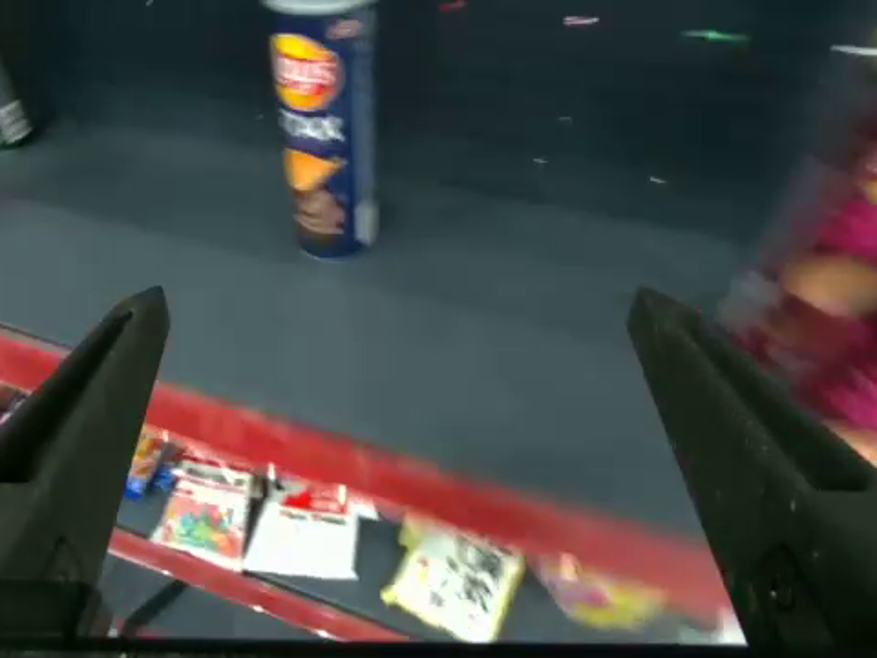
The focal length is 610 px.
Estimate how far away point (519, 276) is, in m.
0.489
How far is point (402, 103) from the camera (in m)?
0.551
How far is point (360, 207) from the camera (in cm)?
47.1
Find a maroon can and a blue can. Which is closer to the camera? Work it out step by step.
Maroon can: at (863, 275), depth ≈ 35.0 cm
Blue can: at (320, 136), depth ≈ 41.2 cm
Comparison: 35.0 < 41.2
Answer: maroon can
